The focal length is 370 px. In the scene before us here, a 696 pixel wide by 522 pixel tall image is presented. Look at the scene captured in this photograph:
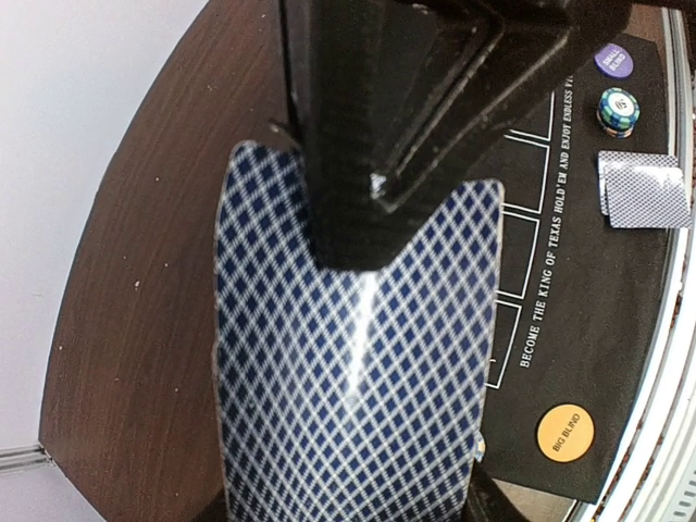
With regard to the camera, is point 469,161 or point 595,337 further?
point 595,337

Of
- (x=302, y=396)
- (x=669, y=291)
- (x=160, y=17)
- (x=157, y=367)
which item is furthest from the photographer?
(x=160, y=17)

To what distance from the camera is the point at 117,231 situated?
42.6cm

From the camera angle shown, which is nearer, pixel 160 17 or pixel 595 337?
pixel 595 337

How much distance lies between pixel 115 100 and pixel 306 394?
0.592 meters

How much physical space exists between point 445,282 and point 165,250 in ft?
1.345

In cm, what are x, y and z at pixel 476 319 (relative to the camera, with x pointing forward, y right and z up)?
(6.5, 2.2, -0.9)

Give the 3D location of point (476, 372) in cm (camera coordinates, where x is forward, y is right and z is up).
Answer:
(6.4, 2.2, -1.9)

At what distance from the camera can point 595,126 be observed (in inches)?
11.39

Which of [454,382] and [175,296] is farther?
[175,296]

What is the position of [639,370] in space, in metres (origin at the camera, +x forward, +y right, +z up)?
(0.239, 0.239, -0.084)

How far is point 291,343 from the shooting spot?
62 mm

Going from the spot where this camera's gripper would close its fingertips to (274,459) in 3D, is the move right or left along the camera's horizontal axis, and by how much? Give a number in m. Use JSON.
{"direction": "left", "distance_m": 0.016}

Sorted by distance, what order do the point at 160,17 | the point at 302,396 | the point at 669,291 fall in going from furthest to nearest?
1. the point at 160,17
2. the point at 669,291
3. the point at 302,396

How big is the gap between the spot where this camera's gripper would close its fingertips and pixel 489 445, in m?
0.225

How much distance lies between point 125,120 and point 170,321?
1.122 ft

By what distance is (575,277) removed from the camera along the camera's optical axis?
0.900 feet

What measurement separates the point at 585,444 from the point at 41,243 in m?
0.699

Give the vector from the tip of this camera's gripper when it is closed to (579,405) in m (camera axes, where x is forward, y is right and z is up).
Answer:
(0.159, 0.182, -0.058)

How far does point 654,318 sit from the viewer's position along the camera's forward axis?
244 millimetres

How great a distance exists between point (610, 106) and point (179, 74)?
56.0 cm

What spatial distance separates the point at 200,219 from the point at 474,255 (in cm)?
38.3

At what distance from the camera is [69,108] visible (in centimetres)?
36.9

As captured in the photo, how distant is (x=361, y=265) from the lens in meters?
0.065

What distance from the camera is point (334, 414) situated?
0.062 metres

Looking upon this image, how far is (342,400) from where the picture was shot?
0.204 ft

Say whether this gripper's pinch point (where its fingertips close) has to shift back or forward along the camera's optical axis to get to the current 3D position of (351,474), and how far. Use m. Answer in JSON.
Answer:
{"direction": "back", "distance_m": 0.033}
